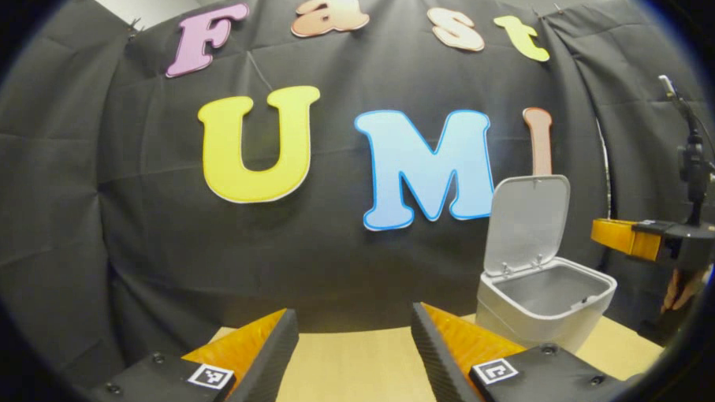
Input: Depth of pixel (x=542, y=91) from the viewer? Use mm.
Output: 634 millimeters
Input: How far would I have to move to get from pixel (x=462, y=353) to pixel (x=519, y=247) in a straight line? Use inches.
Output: 17 inches
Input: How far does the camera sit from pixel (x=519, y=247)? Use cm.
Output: 40 centimeters
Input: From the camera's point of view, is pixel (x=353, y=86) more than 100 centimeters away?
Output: No
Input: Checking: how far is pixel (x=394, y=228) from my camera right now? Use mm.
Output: 625 millimeters
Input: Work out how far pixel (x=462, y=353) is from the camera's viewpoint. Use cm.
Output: 8 centimeters
